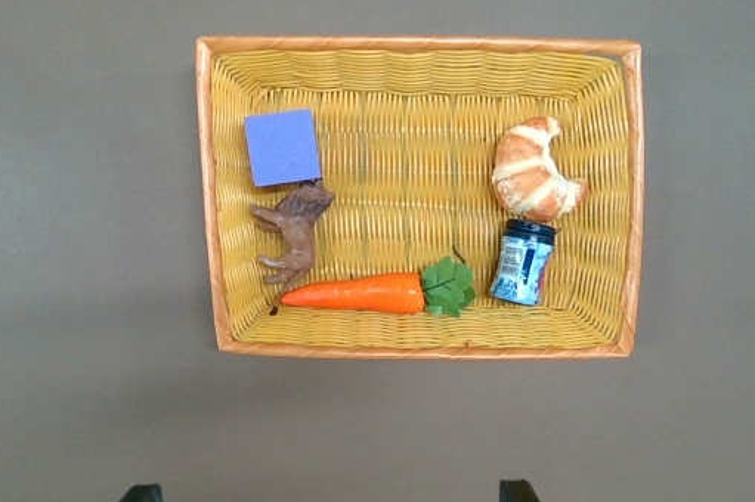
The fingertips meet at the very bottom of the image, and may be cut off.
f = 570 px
Query: How far must the jaws travel forward to reach the level of the yellow basket at (411, 50)? No need to be exact.
Result: 0.36m.
Query: As viewed from the wrist camera, by how much is the yellow basket at (411, 50) above or below the gripper's line? No need to be exact.
Result: 0.22m up.
Query: Is the yellow basket at (411, 50) found on the right side of the jaws from the camera's view?
Result: Yes.
